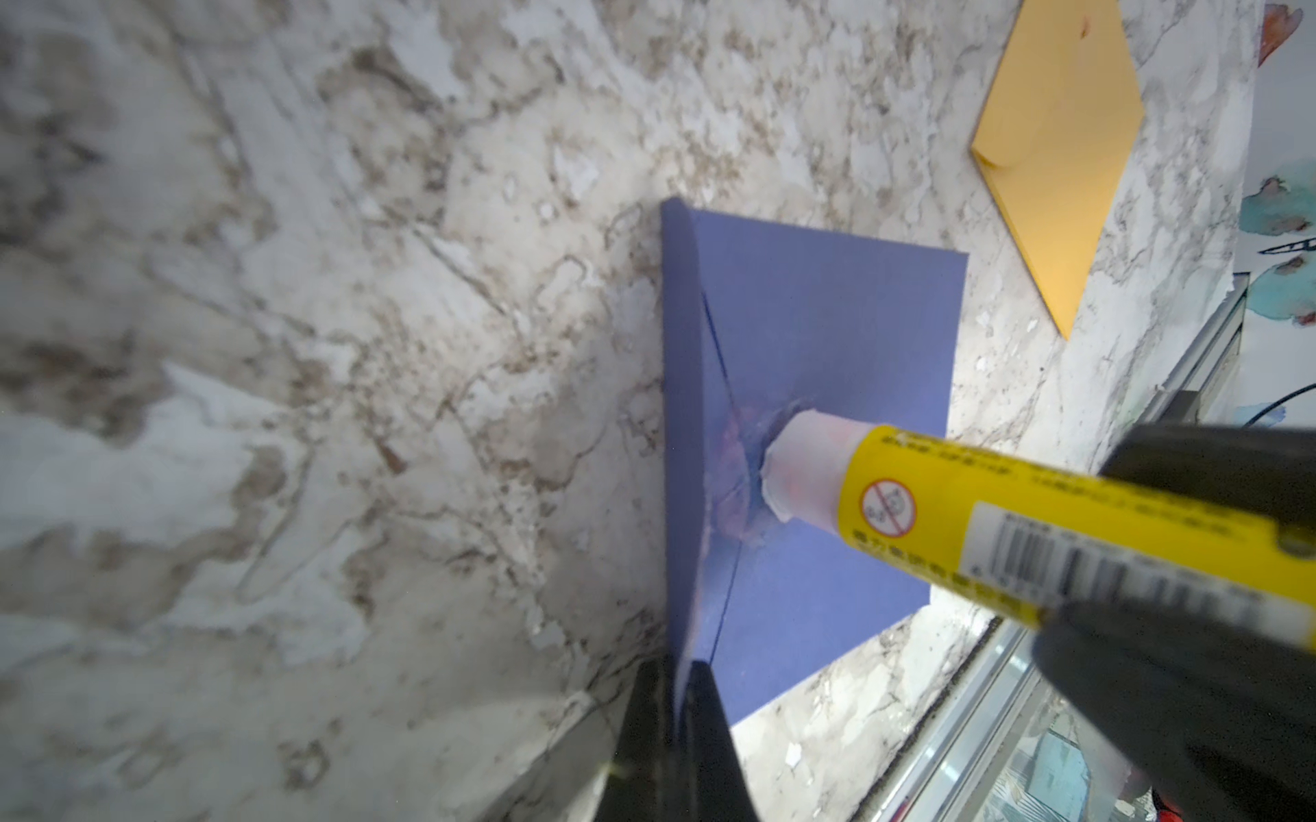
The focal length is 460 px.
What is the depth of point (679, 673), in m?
0.086
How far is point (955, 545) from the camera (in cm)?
6.7
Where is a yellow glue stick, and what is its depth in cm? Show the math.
Location: (1012, 532)
Edges: (1023, 622), (1059, 470)
Apparent span = √((1059 − 1023)² + (622 − 470)²) = 156 px
Actual span ≈ 2.0 cm
Distance from the camera = focal length × actual span ÷ apparent span = 460 × 2.0 ÷ 156 = 5.9 cm
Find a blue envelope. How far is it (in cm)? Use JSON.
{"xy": [806, 318], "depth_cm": 9.8}
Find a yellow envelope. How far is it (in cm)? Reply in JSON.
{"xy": [1062, 112], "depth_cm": 16.1}
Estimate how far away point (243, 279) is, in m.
0.053
